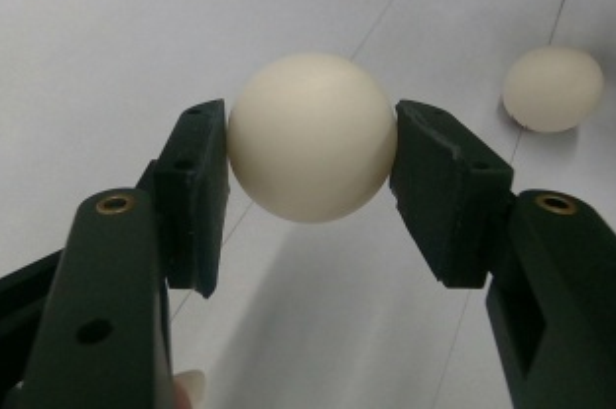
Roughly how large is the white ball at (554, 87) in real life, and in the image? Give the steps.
Physical span: about 3.7 cm
Edges: (554, 48), (554, 130)
Apparent span = 130 - 48 = 82 px
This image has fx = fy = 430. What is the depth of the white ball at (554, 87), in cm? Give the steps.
Distance from the camera = focal length * physical span / apparent span = 430 * 3.7 / 82 = 19.4 cm
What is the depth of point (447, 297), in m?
0.162
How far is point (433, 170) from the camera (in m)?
0.075
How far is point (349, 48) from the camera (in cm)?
23.2
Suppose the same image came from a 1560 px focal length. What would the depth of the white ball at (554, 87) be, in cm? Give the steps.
Distance from the camera = focal length * physical span / apparent span = 1560 * 3.7 / 82 = 70.4 cm
